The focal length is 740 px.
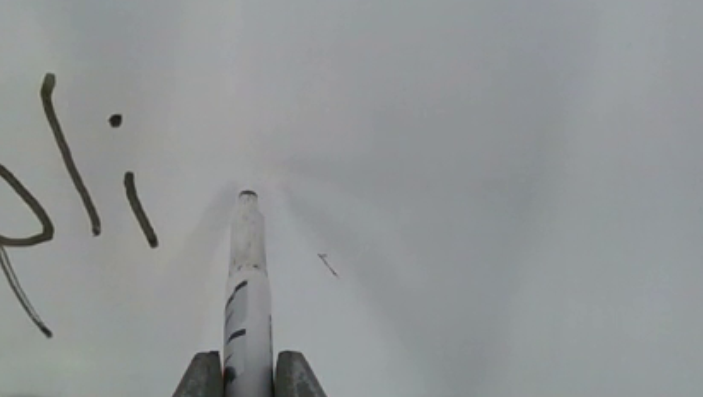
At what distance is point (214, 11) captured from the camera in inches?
6.72

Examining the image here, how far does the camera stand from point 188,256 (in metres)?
0.211

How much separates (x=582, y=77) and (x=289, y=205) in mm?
81

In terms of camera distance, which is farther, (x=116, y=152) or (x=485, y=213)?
(x=485, y=213)

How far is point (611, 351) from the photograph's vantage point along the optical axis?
252mm

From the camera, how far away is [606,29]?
0.606 feet

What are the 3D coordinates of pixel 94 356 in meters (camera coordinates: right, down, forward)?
(-0.085, 0.052, 0.233)

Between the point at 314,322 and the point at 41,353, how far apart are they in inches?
3.56

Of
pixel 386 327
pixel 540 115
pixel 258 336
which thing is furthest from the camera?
pixel 386 327

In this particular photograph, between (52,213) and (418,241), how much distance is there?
10.4 cm

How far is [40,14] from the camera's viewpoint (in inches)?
6.56

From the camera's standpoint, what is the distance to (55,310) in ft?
0.720

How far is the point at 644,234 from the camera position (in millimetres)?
222

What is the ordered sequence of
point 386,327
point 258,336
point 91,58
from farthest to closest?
point 386,327, point 91,58, point 258,336

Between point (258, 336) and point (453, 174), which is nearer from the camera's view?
point (258, 336)

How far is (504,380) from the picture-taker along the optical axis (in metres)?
0.257

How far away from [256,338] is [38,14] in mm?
92

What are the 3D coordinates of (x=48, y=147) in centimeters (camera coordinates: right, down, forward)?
(-7.8, -1.3, 18.6)

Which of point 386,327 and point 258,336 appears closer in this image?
point 258,336

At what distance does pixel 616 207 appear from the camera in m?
0.216

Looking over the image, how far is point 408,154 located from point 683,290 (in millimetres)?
104

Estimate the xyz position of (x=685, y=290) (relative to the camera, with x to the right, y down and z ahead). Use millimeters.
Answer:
(103, 29, 237)

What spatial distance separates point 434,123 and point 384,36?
0.091 feet
